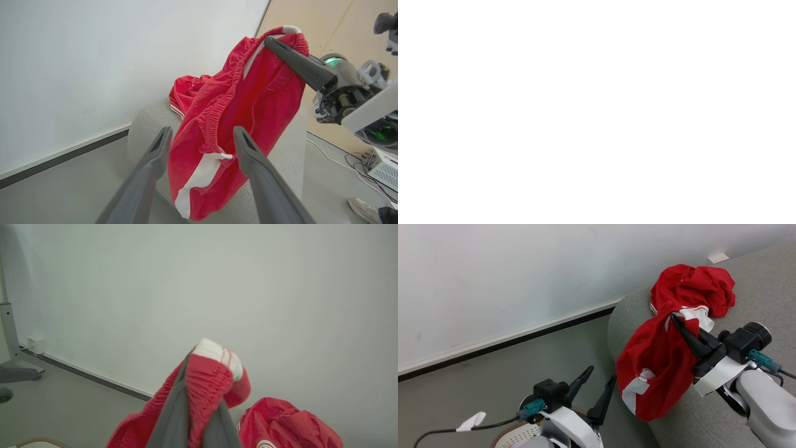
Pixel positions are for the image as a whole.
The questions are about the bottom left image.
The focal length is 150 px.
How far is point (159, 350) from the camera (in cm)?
70.5
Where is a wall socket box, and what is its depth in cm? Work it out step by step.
Pixel: (35, 344)
Edge pixels: (36, 334), (36, 354)
Apparent size = 354 − 334 = 20 px
Physical size ≈ 11.5 cm
Distance = focal length × physical size / apparent size = 150 × 11.5 / 20 = 86.2 cm
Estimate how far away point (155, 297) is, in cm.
62.6
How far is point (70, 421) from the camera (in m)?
0.63
